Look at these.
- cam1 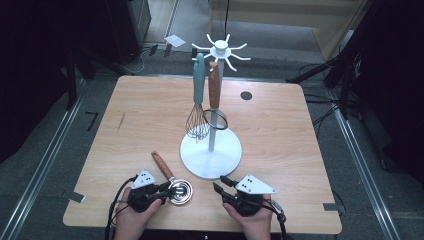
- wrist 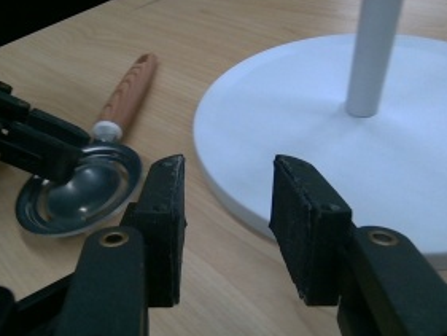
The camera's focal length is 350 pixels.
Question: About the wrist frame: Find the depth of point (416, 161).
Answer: Approximately 18.0 cm.

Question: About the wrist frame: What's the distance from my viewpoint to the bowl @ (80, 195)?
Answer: Approximately 19.1 cm.

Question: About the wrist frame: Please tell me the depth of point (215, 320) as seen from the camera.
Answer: Approximately 14.1 cm.

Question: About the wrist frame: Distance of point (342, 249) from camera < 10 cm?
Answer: Yes.

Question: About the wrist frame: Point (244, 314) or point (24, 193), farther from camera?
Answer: Point (24, 193).

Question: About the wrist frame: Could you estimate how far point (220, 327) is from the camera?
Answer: Approximately 13.9 cm.

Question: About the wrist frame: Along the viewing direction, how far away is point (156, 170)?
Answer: Approximately 9.4 cm.

